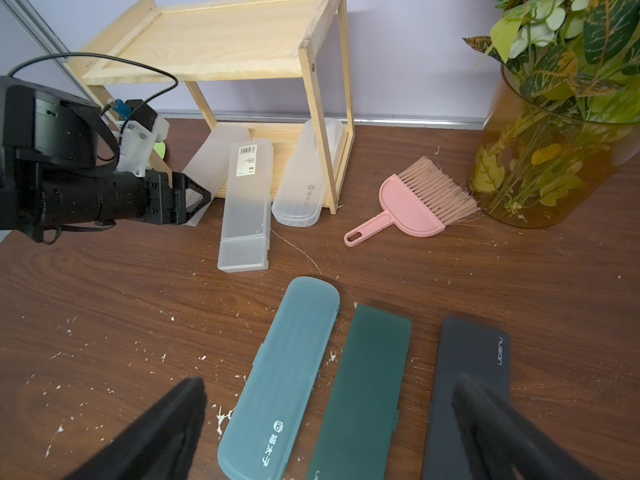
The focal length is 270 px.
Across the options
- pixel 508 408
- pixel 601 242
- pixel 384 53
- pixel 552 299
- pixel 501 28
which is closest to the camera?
pixel 508 408

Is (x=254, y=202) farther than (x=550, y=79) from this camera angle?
Yes

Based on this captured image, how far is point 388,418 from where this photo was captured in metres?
0.28

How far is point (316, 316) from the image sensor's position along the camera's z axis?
0.35 m

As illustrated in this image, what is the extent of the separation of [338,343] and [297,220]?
0.17m

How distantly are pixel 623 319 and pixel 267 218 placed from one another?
46.5cm

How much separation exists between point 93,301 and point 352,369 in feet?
1.42

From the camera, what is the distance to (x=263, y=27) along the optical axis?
335 millimetres

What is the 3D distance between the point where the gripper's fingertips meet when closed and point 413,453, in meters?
0.26

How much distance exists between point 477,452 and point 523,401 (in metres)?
0.28

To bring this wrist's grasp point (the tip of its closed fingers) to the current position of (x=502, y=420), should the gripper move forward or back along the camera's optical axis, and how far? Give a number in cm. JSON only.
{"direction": "back", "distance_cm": 2.6}

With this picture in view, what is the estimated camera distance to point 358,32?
0.45 m

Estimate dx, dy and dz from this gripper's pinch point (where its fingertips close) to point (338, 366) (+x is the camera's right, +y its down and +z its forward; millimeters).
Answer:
(23, 94, 235)

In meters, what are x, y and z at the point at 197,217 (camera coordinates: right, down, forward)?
(-0.228, -0.038, 0.498)

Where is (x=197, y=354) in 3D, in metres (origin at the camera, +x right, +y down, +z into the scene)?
(-0.166, 0.146, 0.364)

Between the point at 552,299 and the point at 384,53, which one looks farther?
the point at 384,53

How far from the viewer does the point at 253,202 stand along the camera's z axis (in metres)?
0.44

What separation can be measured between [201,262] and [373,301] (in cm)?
28.3

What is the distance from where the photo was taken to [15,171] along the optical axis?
24.5 centimetres

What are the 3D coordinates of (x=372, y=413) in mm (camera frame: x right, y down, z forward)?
(54, 169, 281)

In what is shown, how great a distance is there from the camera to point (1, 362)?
40.6 cm

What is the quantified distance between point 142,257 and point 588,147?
0.62 metres

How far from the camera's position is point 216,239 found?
1.528ft

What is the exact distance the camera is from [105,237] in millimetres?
512

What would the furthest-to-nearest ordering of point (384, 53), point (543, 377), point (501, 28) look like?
point (384, 53) > point (543, 377) > point (501, 28)

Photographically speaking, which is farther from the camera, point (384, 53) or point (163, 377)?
point (384, 53)

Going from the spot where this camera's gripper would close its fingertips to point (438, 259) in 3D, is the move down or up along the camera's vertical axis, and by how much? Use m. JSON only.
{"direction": "up", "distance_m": 0.026}
